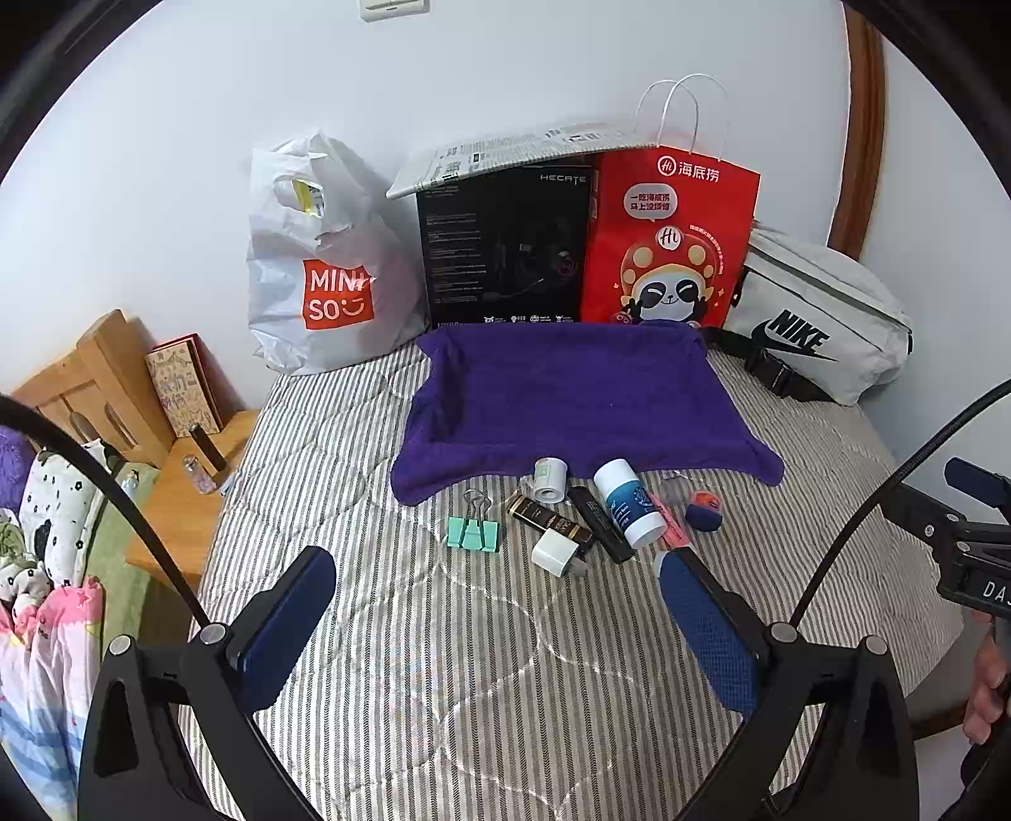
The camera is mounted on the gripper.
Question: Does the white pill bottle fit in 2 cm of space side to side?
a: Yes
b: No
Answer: b

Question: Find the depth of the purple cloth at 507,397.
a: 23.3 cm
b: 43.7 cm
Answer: b

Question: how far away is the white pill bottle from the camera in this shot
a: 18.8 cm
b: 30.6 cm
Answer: b

